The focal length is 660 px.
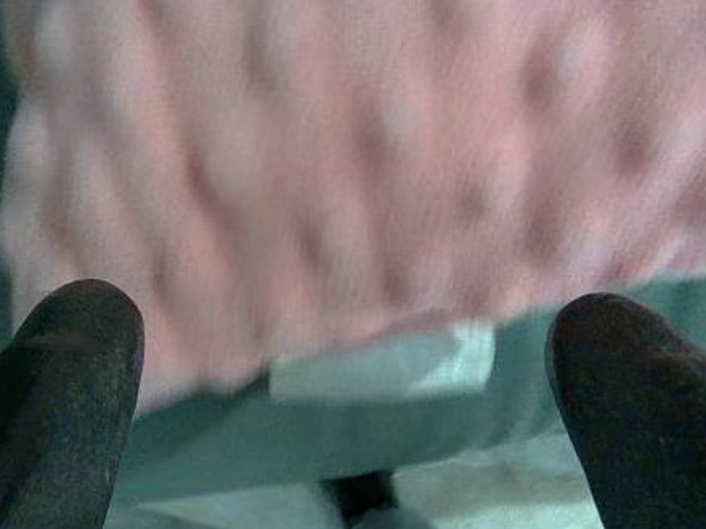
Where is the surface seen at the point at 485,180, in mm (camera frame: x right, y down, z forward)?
(22, -14, 109)

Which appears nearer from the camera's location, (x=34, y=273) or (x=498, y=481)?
(x=34, y=273)

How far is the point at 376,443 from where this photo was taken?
26.6cm

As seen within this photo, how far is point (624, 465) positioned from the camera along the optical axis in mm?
83

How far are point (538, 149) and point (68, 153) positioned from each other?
89 millimetres

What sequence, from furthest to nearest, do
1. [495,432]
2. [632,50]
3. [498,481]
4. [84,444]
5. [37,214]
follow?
[498,481] > [495,432] > [37,214] > [632,50] > [84,444]

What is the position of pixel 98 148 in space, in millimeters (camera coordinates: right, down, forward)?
(-48, -22, 121)

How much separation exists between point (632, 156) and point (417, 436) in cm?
18.4

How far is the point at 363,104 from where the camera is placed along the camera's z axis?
105 millimetres

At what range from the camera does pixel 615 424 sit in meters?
0.085

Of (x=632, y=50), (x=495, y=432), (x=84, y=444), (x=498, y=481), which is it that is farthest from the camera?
(x=498, y=481)

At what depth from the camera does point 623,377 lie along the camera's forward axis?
84 millimetres

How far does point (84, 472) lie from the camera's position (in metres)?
0.074

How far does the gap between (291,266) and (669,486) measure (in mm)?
69

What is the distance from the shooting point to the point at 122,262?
0.124 meters

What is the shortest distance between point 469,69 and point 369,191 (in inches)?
0.98

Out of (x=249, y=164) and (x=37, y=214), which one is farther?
(x=37, y=214)

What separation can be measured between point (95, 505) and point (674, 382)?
7.1cm

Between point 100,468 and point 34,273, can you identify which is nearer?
point 100,468

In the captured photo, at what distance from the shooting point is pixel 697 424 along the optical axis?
7.0 centimetres

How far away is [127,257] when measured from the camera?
0.124 metres

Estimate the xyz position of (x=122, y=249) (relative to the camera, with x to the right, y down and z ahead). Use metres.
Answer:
(-0.045, -0.003, 0.123)

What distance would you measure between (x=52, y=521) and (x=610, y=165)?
9.6 cm
